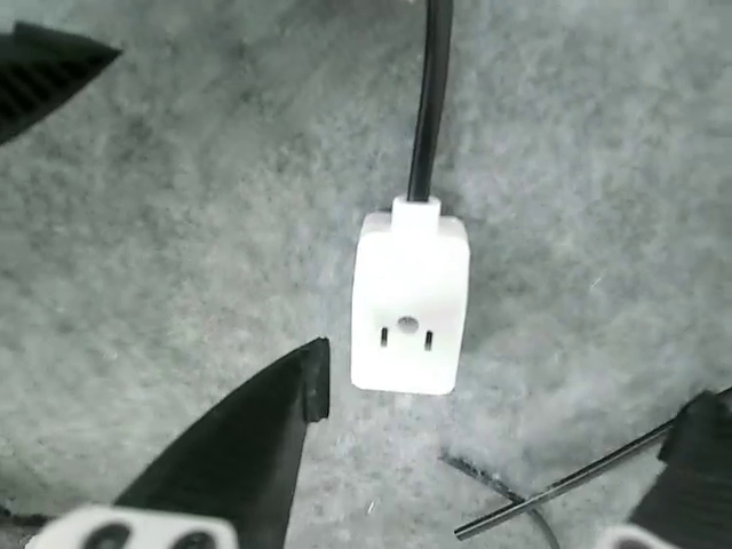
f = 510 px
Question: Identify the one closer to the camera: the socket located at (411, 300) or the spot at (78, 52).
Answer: the spot at (78, 52)

